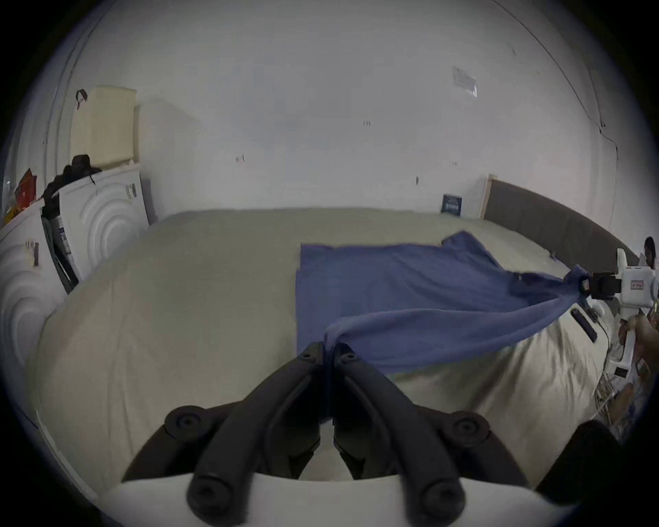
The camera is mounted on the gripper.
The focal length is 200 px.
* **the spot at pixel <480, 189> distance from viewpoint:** 41.6 inches
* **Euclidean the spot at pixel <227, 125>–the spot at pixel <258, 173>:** 12.5 inches
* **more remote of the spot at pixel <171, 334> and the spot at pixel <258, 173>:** the spot at pixel <258, 173>
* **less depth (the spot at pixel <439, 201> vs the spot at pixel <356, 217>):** the spot at pixel <356, 217>
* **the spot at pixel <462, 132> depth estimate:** 33.6 inches
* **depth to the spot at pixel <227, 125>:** 28.7 inches
